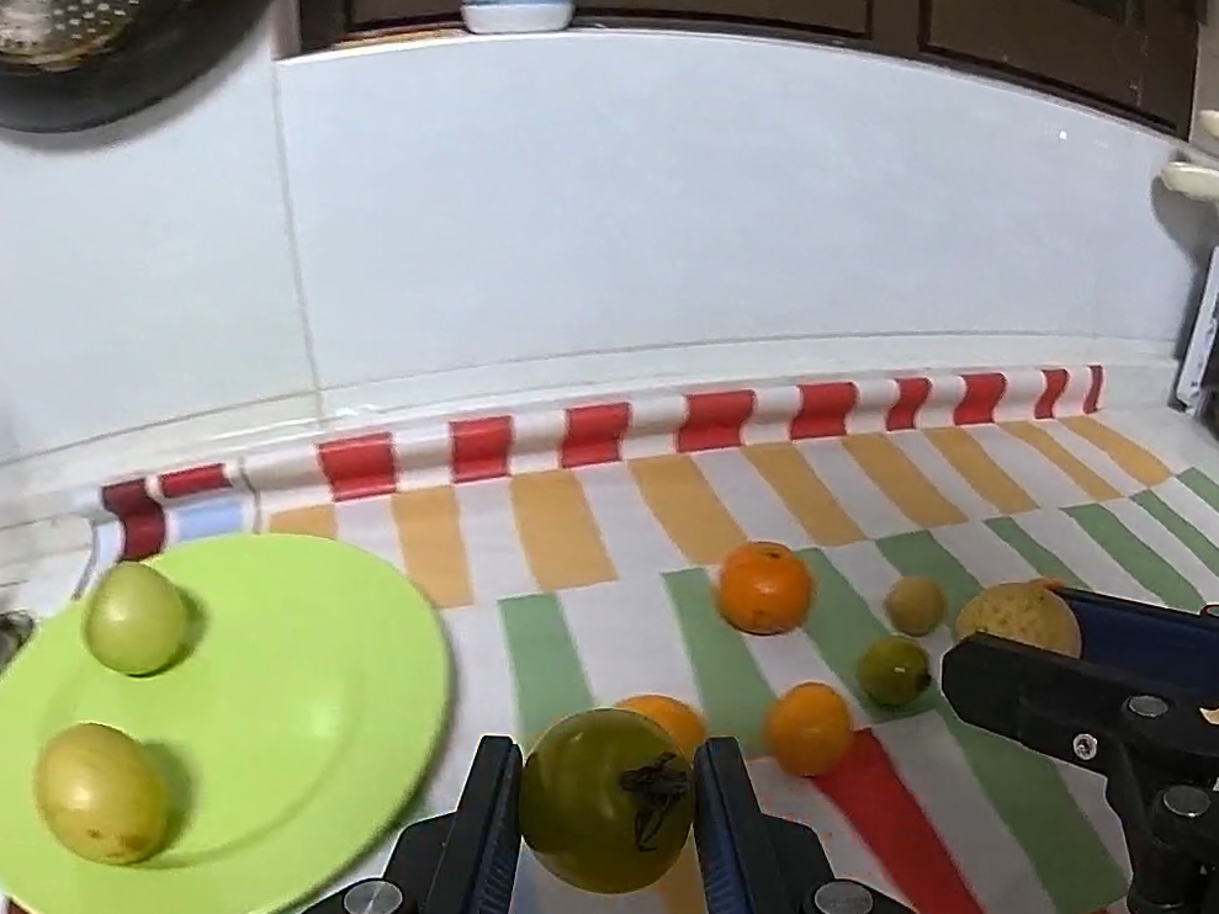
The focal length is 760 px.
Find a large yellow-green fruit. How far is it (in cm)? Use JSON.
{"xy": [604, 793], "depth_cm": 10.6}
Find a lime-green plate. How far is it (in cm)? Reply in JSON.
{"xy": [296, 727], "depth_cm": 27.8}
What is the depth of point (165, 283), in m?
0.33
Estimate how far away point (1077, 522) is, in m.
0.40
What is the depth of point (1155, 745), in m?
0.09
